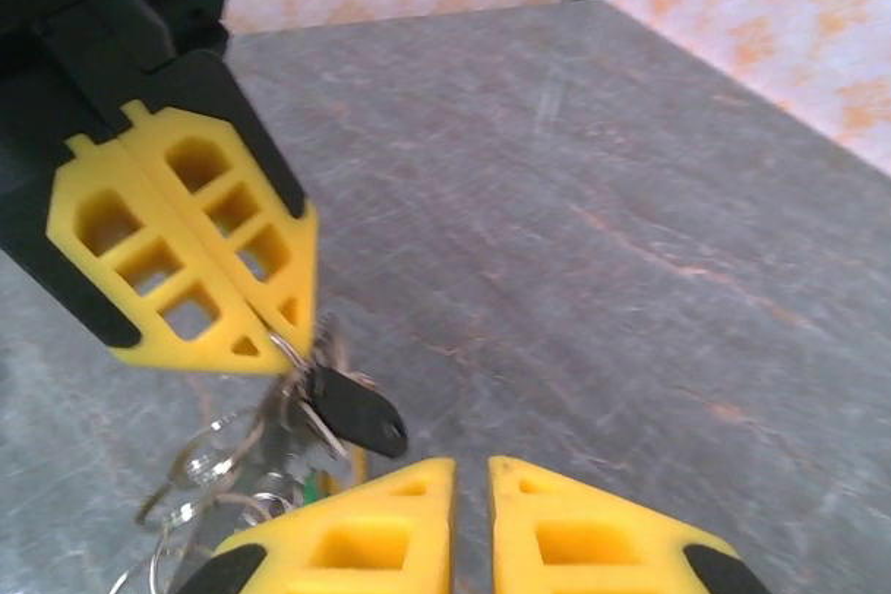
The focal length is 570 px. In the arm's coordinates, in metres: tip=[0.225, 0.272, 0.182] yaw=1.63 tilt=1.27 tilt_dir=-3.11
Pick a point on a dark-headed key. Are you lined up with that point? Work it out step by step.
Dark-headed key: pixel (359, 414)
Spot straight below the gripper: below the picture
Offset right in the picture ≈ -0.027 m
Offset up in the picture ≈ 0.044 m
Picture right, in the arm's axes = (cos(yaw), sin(yaw)) = (cos(1.63), sin(1.63)) = (-0.059, 0.998)
Picture up, in the arm's axes = (-sin(yaw), cos(yaw)) = (-0.998, -0.059)
Move = offset right * picture right + offset up * picture up = -0.027 * (-0.059, 0.998) + 0.044 * (-0.998, -0.059) = (-0.042, -0.030) m
Target = tip + move = (0.225, 0.272) + (-0.042, -0.030) = (0.183, 0.242) m
Distance to move = sqrt((-0.042)^2 + (-0.030)^2) = 0.052 m
Lined up (within 0.02 m)? 0.052 >= 0.02, so no
